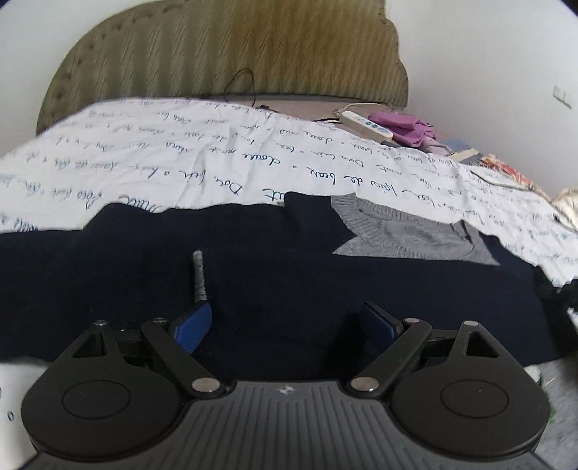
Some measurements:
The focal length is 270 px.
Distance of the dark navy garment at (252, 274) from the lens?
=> Estimated at 165 mm.
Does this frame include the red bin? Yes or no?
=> no
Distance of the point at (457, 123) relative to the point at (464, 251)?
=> Best guess: 1847 mm.
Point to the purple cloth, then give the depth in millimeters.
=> (401, 126), 772 mm
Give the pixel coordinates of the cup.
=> I don't see the cup anywhere in the frame.
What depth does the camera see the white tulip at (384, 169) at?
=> This image doesn't seem to have a white tulip in it.
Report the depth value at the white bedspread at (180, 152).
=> I'd say 307 mm.
